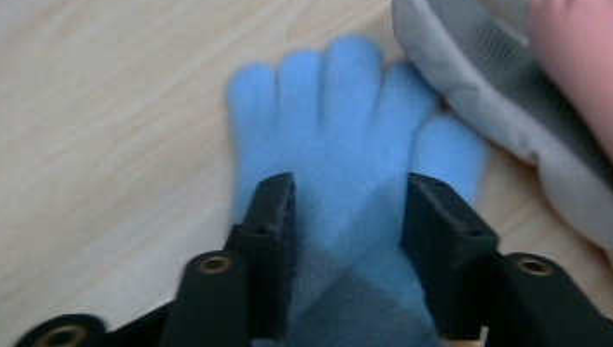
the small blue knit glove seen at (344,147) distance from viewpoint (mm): 102
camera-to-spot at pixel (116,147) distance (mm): 138
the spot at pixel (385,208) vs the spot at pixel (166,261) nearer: spot at pixel (385,208)
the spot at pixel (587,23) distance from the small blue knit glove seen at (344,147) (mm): 59
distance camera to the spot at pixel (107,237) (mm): 126
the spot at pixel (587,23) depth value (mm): 75
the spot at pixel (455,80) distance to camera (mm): 103
